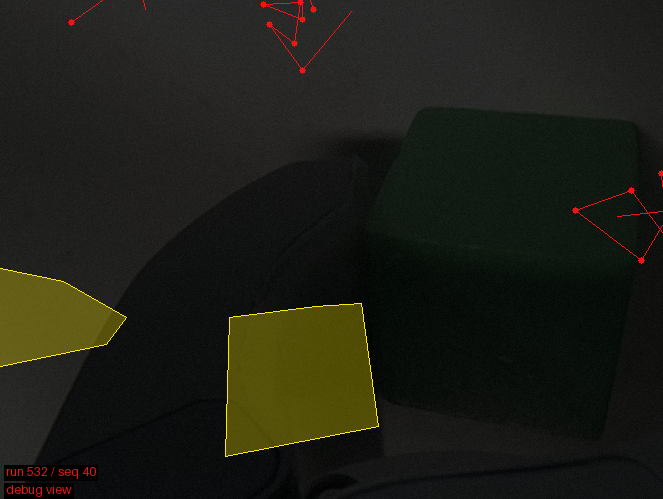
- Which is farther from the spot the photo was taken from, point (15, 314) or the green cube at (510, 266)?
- Point (15, 314)
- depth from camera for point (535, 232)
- 105 mm
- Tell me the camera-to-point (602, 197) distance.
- 109 mm
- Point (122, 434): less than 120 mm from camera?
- Yes
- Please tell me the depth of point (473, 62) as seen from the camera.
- 128 mm
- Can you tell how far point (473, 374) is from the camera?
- 118 mm
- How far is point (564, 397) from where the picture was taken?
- 115 mm
